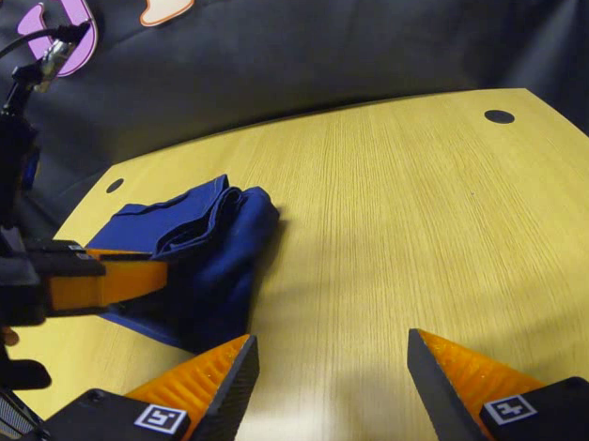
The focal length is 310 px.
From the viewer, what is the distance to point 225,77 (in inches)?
21.03

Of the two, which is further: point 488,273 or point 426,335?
point 488,273

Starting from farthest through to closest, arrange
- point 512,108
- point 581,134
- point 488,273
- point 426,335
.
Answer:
point 512,108, point 581,134, point 488,273, point 426,335

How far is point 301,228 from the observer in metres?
0.364

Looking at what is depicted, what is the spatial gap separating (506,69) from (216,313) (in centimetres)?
70.8

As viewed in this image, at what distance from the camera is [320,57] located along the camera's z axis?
488 mm

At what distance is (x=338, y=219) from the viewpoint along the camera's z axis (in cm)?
35.4

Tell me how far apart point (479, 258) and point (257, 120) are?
54.4cm

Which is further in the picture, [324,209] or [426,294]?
[324,209]

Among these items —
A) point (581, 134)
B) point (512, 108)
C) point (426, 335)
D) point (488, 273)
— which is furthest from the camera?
point (512, 108)

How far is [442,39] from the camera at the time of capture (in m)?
0.416

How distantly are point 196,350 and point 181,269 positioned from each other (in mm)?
93

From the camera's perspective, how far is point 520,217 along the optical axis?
0.259 metres

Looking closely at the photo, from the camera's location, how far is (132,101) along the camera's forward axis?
1.904 ft

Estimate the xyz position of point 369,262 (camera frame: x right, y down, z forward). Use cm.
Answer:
(7.5, 4.8, 29.4)

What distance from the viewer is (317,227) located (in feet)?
1.162

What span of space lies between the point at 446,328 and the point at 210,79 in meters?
0.619

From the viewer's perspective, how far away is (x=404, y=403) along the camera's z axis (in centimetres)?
18.1

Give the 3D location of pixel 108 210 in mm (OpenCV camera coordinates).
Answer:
(-425, -22, 590)

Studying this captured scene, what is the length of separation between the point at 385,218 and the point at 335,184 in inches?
4.03

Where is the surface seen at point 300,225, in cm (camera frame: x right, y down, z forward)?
(0.7, 0.7, 36.7)

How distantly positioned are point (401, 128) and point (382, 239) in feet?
0.863

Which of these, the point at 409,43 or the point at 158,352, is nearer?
the point at 158,352
